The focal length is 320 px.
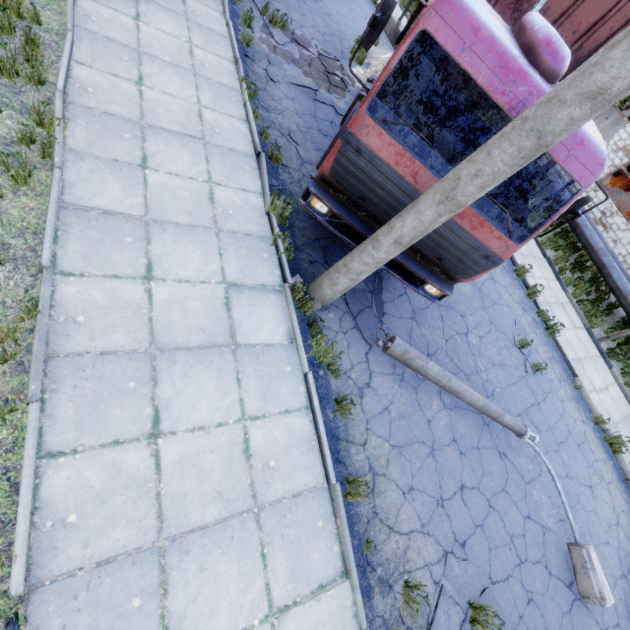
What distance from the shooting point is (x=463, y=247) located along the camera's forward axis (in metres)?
4.47

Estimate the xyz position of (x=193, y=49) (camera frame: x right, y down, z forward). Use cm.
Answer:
(-263, -575, 682)

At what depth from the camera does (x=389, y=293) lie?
6602mm

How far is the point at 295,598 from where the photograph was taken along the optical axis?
347cm

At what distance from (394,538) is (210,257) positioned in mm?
4812

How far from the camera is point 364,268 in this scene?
4449 mm

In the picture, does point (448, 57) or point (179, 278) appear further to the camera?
point (448, 57)

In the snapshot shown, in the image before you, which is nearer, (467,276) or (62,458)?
(62,458)

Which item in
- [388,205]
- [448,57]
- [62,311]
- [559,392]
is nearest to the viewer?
[62,311]

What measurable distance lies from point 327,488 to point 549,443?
6050 mm

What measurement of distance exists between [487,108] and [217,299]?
9.15 meters

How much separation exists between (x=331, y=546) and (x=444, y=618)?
194 centimetres

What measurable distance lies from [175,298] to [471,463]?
570 centimetres

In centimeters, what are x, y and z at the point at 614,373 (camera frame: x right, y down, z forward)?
(1022, 200, 1074)

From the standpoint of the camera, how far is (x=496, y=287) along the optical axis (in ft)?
30.3

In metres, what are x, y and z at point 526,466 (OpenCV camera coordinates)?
(4.31, 3.09, 6.43)

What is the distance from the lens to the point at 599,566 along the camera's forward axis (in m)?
5.66

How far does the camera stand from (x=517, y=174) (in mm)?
5492

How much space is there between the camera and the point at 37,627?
252 centimetres

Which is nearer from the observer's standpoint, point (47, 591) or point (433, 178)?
point (47, 591)

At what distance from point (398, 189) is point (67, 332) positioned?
4288 mm

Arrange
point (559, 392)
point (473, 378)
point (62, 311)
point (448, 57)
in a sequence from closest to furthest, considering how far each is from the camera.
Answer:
point (62, 311), point (473, 378), point (448, 57), point (559, 392)

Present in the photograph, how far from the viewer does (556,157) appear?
3.75 meters
